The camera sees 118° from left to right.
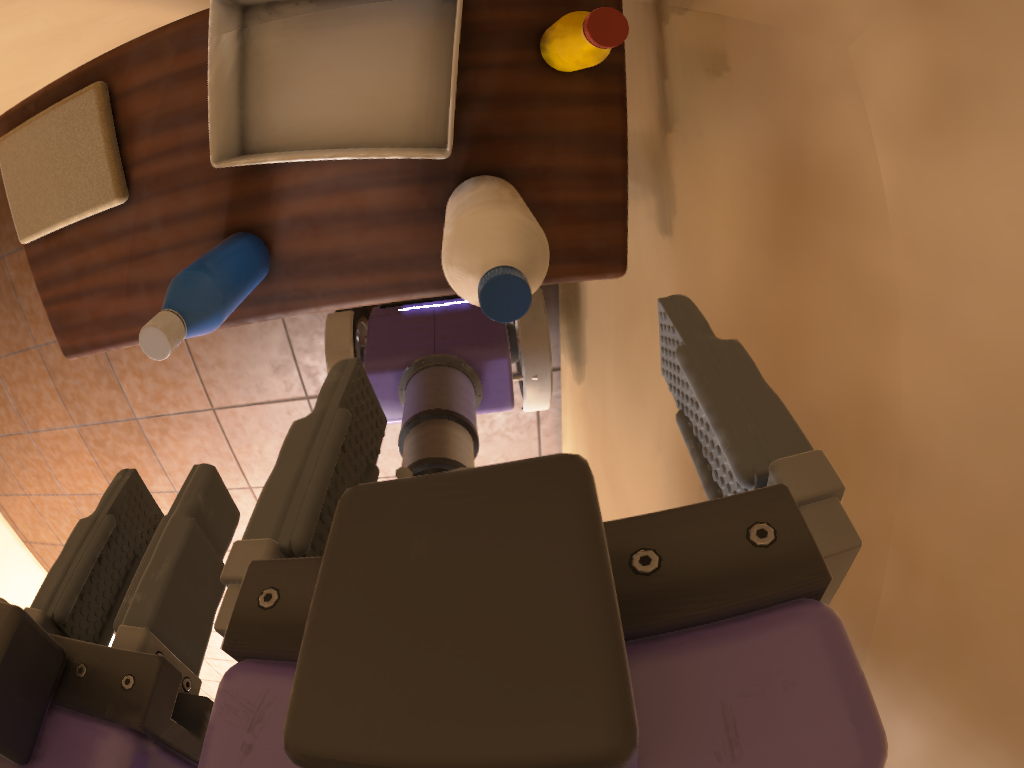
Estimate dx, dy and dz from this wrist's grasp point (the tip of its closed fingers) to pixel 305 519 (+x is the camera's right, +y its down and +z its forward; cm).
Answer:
(-4.6, 3.7, -5.8)

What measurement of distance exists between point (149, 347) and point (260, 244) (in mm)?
211

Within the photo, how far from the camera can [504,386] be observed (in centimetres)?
116.4

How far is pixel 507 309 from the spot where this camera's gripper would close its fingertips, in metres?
0.16

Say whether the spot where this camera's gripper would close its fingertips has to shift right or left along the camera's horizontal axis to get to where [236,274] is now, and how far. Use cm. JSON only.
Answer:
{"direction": "left", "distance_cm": 27.6}

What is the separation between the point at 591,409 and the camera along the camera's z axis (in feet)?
3.85

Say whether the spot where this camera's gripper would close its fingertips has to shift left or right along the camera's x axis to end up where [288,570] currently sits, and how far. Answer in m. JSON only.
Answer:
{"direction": "left", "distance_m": 0.039}

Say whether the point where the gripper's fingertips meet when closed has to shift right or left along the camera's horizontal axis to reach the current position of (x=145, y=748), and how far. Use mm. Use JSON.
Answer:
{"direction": "left", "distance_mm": 79}

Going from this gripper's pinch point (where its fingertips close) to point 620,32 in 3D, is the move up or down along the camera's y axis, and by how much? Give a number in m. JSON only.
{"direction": "up", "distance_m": 0.260}

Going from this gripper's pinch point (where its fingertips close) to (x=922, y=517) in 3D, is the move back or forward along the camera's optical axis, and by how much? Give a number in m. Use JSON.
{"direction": "forward", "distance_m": 0.053}

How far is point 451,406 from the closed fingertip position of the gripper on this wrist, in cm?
82.3

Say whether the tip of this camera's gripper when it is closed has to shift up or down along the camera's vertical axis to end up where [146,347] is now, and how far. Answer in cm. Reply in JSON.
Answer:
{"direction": "up", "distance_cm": 2.4}

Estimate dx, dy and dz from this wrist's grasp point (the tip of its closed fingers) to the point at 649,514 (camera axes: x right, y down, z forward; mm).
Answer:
(21, 27, -86)

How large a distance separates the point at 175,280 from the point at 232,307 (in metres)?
0.07

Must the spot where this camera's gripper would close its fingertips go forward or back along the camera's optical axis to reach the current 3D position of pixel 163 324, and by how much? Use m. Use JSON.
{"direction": "forward", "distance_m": 0.177}

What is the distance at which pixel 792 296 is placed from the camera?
33.5 cm

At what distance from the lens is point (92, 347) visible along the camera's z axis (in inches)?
21.47

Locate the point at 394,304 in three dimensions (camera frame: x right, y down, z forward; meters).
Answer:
(-0.304, -0.205, 1.249)

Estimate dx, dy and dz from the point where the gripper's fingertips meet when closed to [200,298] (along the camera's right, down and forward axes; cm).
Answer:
(-28.0, -7.0, 22.3)

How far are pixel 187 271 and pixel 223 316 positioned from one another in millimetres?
57
